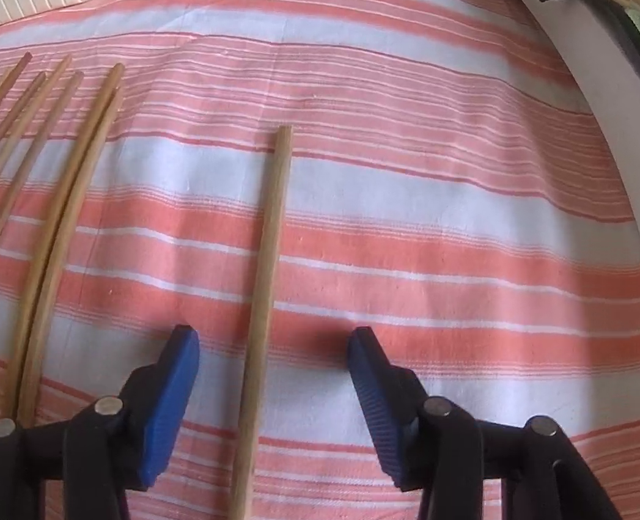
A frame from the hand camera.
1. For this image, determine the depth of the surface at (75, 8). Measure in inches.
Around 7.3 inches.
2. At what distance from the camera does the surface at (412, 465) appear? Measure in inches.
About 2.8 inches.
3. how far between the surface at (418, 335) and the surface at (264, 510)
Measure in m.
It's about 0.079 meters.
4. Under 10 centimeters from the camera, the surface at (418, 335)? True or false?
false
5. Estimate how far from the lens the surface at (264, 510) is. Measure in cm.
The depth is 10.1 centimeters.
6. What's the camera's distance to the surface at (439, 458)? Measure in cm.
The surface at (439, 458) sits about 6.5 centimeters away.
